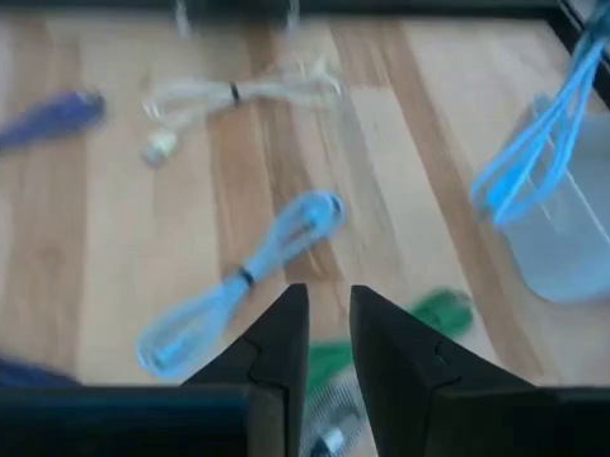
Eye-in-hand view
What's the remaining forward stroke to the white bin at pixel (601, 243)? 12.3 centimetres in the pointing direction.
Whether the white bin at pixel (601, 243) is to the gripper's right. Yes.
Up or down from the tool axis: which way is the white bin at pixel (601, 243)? It's down.
